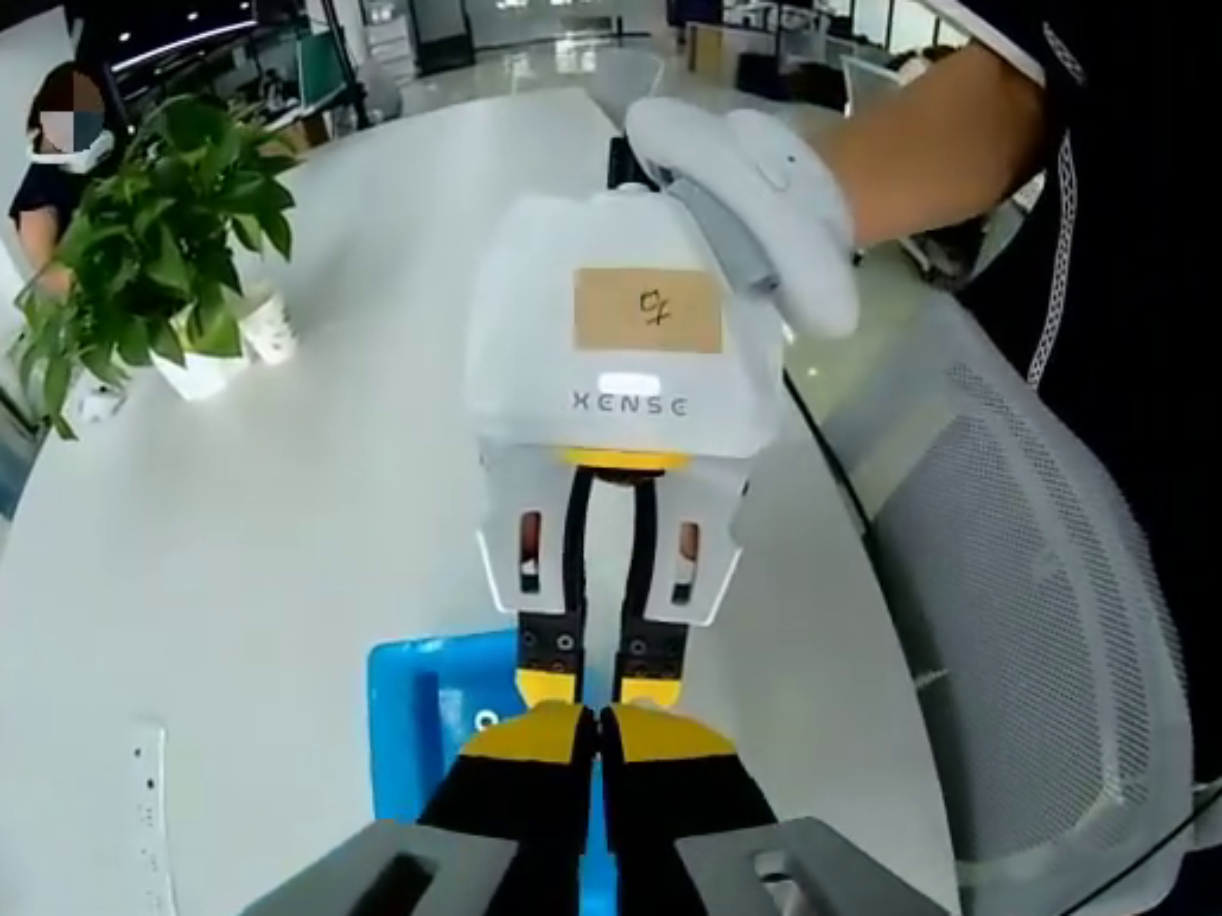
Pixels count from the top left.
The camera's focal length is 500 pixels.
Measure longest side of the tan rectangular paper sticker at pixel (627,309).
It measures roughly 25 mm.

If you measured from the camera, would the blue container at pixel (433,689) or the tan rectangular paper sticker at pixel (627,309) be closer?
Closer: the tan rectangular paper sticker

